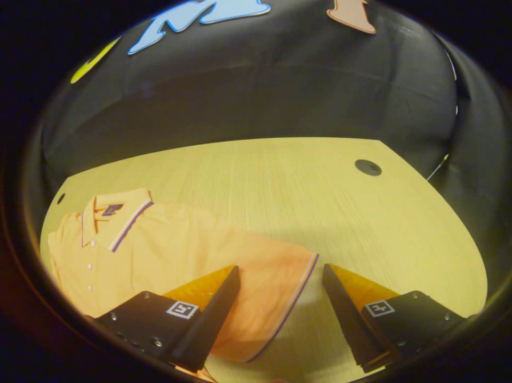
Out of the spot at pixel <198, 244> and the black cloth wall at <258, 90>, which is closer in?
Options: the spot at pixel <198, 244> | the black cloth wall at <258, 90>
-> the spot at pixel <198, 244>
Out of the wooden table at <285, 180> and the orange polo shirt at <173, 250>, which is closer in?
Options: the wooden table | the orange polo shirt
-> the orange polo shirt
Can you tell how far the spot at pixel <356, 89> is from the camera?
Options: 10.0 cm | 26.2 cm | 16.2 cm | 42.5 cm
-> 26.2 cm
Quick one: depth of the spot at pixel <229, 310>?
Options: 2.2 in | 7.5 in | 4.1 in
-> 4.1 in
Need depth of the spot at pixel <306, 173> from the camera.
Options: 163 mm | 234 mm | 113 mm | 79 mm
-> 234 mm
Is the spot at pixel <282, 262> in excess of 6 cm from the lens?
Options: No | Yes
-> Yes
